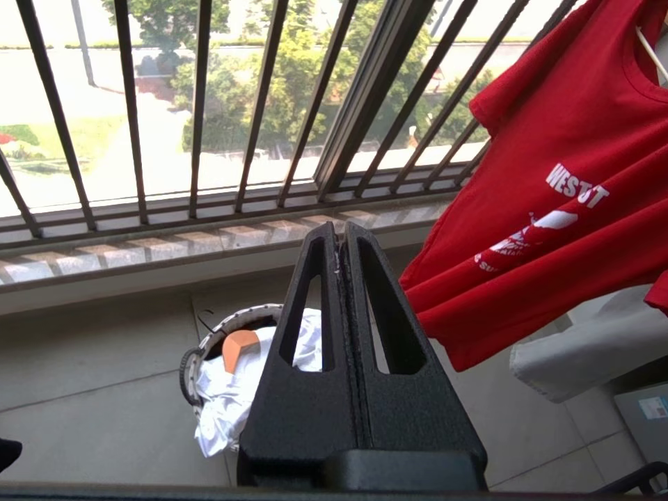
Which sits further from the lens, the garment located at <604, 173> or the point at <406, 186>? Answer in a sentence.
Of the point at <406, 186> and the garment located at <604, 173>, the more remote from the camera is the point at <406, 186>.
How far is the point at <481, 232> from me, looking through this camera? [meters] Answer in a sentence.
From where the picture was taken, the point at <481, 232> is about 0.720 meters away.
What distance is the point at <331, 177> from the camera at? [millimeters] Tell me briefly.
The depth of the point at <331, 177> is 1280 millimeters.
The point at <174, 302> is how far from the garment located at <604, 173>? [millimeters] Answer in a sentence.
The garment located at <604, 173> and the point at <174, 302> are 1180 millimeters apart.
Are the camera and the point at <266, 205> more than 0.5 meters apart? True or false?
true
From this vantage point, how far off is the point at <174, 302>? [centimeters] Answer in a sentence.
The estimated depth of the point at <174, 302> from the camera is 137.0 centimeters.
